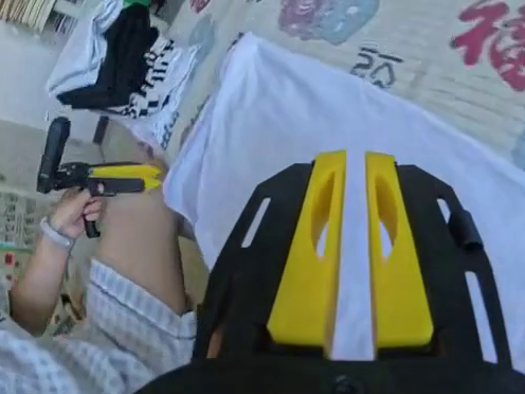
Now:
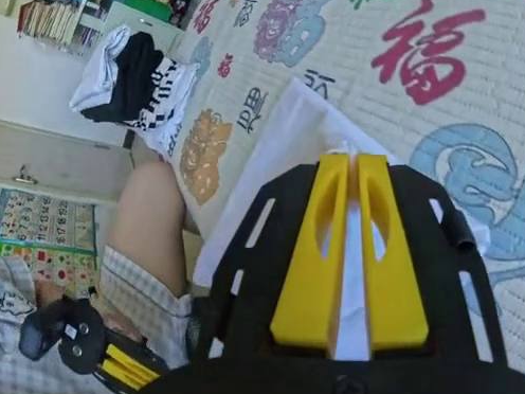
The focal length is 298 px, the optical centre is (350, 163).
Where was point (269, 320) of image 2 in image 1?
on the gripper
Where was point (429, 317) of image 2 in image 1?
on the gripper
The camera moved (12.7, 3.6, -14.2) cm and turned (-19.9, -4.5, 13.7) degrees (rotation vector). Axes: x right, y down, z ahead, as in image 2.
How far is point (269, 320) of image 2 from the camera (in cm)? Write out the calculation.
Same point in image 1: it moves with the camera, so can't triangulate
Depth by eye ~ 6.2 cm
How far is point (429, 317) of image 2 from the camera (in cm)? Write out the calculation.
Same point in image 1: it moves with the camera, so can't triangulate
Depth by eye ~ 6.2 cm
